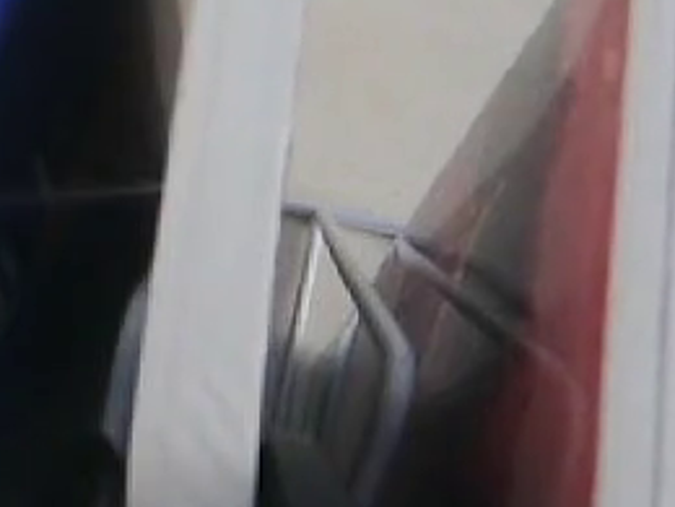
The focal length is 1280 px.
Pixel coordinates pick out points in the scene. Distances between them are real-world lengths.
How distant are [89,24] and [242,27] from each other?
49mm

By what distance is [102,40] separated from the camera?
0.168 meters

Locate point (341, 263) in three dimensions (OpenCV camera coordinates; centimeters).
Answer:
(0.1, 0.3, 33.6)

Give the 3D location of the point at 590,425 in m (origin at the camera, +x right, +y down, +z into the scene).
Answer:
(0.021, 0.015, 0.114)

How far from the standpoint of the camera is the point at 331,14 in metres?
0.372

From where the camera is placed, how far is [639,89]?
124 mm

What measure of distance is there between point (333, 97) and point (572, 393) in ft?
0.817

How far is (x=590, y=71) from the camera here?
0.458 feet

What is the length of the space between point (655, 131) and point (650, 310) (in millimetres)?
18

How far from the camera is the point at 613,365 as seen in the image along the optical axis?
113 millimetres

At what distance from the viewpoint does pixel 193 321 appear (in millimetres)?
108

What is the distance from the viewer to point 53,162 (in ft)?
0.523

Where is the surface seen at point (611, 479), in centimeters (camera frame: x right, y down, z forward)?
(2.2, 1.8, 10.9)

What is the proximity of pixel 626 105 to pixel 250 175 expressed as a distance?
1.45 inches

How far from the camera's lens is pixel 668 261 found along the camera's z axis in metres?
0.118

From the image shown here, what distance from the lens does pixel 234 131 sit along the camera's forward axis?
114mm
